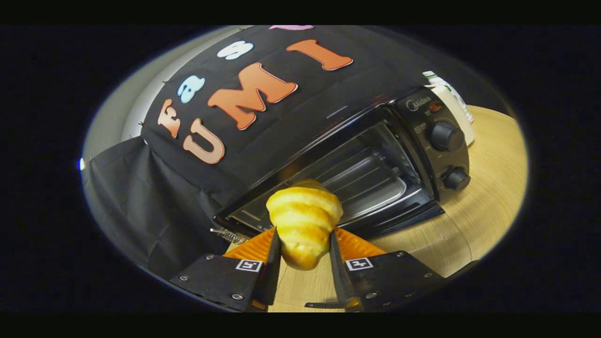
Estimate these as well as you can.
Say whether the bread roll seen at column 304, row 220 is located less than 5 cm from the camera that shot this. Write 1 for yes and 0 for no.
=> 0
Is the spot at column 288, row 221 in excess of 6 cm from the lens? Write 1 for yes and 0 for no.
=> 1
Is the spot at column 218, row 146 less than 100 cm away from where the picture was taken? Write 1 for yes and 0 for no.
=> 1
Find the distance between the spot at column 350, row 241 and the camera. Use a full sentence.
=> The range from the camera to the spot at column 350, row 241 is 10.5 cm.
